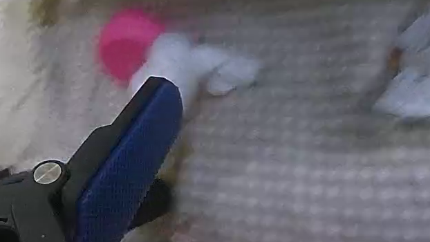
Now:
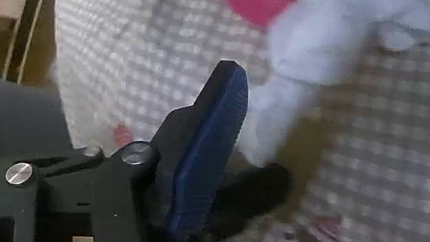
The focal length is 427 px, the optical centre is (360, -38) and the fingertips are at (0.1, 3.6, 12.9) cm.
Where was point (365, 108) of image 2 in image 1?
[201, 136]
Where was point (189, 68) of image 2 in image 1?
[79, 124]
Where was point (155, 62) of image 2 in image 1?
[49, 124]
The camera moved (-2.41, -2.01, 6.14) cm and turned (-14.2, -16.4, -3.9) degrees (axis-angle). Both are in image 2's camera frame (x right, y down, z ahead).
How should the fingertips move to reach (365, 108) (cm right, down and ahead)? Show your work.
Match in image 1: (201, 136)
Lens distortion: too large to triangulate
Depth by eye ≈ 14.2 cm
Right of the camera ≈ 0.2 cm
Down from the camera ≈ 5.1 cm
From the fingertips = (right, down, depth) − fingertips = (0.2, 5.1, 14.2) − (0.1, 3.6, 12.9) = (0.1, 1.5, 1.3) cm
Would the fingertips close on that exact spot? maybe
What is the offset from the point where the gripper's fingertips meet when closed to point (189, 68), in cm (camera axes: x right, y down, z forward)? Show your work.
Match in image 1: (79, 124)
Lens distortion: too large to triangulate
Depth by eye ≈ 17.8 cm
Right of the camera ≈ -7.8 cm
Down from the camera ≈ 4.8 cm
From the fingertips = (right, down, depth) − fingertips = (-7.8, 4.8, 17.8) − (0.1, 3.6, 12.9) = (-7.9, 1.2, 4.9) cm
Would the fingertips close on that exact spot? no
